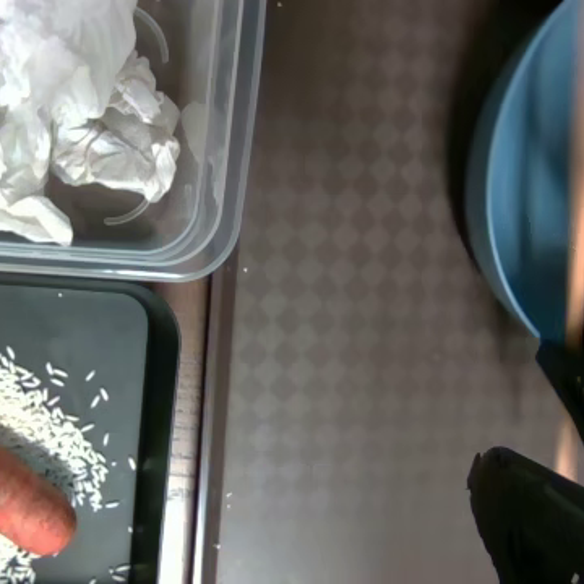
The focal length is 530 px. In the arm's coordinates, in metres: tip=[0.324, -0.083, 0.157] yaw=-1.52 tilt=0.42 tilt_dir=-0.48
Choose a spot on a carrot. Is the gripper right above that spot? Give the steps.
Carrot: at (25, 505)
Where the gripper would land: (140, 330)
Offset right in the picture ≈ -0.051 m
Offset up in the picture ≈ -0.072 m
Picture right, in the arm's axes = (cos(yaw), sin(yaw)) = (cos(-1.52), sin(-1.52)) = (0.051, -0.999)
Picture up, in the arm's axes = (-sin(yaw), cos(yaw)) = (0.999, 0.051)
Move = offset right × picture right + offset up × picture up = -0.051 × (0.051, -0.999) + (-0.072) × (0.999, 0.051) = (-0.075, 0.047) m
Goal = tip + move = (0.324, -0.083) + (-0.075, 0.047) = (0.249, -0.036) m
Length of the move = √((-0.075)² + 0.047²) = 0.089 m
Lined up (within 0.02 m)? 0.089 ≥ 0.02, so no
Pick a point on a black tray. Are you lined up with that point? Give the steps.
Black tray: at (90, 325)
Where the gripper would land: (140, 330)
Offset right in the picture ≈ -0.023 m
Offset up in the picture ≈ 0.003 m
Picture right, in the arm's axes = (cos(yaw), sin(yaw)) = (cos(-1.52), sin(-1.52)) = (0.051, -0.999)
Picture up, in the arm's axes = (-sin(yaw), cos(yaw)) = (0.999, 0.051)
Move = offset right × picture right + offset up × picture up = -0.023 × (0.051, -0.999) + 0.003 × (0.999, 0.051) = (0.002, 0.023) m
Goal = tip + move = (0.324, -0.083) + (0.002, 0.023) = (0.326, -0.060) m
Length of the move = √(0.002² + 0.023²) = 0.023 m
Lined up (within 0.02 m)? 0.023 ≥ 0.02, so no
